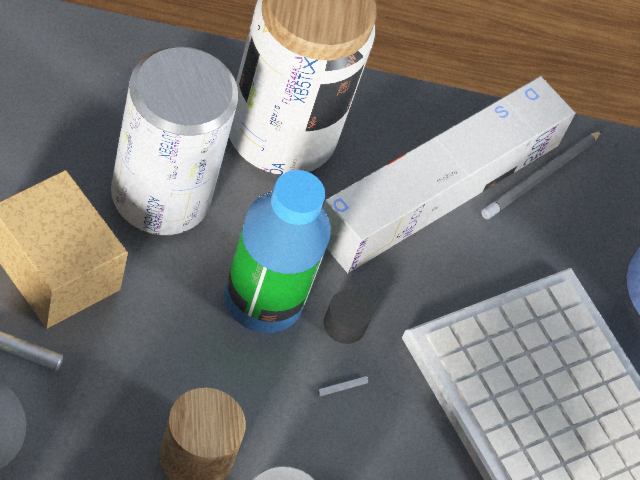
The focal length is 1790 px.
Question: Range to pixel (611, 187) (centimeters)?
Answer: 125.6 centimeters

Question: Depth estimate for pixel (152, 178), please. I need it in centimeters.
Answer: 110.6 centimeters

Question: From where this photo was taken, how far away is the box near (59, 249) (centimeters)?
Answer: 108.8 centimeters

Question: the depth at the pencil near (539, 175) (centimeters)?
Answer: 124.0 centimeters

